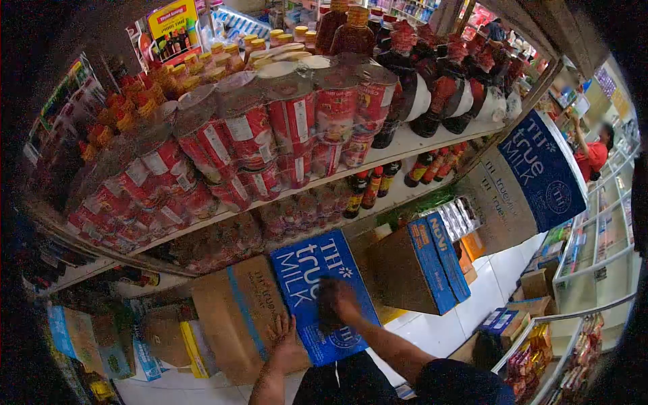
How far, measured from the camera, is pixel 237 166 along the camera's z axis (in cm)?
23.0

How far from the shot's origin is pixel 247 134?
19.5 cm

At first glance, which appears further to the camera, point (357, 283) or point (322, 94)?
point (357, 283)

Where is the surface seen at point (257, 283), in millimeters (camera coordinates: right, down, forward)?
(-227, 247, 587)

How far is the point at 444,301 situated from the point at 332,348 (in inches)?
14.17

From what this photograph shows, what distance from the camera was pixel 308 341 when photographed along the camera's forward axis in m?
0.535

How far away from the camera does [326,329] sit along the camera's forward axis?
0.563 meters

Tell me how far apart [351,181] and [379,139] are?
0.736ft

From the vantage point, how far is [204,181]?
237mm

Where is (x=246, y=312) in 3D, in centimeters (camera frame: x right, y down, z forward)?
(-25.8, 33.3, 54.0)

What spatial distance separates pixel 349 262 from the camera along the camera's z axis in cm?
66.1

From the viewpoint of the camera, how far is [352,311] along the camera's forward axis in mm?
595

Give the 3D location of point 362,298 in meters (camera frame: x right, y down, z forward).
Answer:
(0.104, 0.307, 0.622)

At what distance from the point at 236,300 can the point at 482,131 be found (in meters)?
0.891

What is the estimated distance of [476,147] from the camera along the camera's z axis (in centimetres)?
70.2

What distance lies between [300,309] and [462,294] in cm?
48.7

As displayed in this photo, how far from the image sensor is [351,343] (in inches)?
21.30

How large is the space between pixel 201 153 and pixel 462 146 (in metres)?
0.876

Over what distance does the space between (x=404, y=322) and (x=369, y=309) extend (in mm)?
671
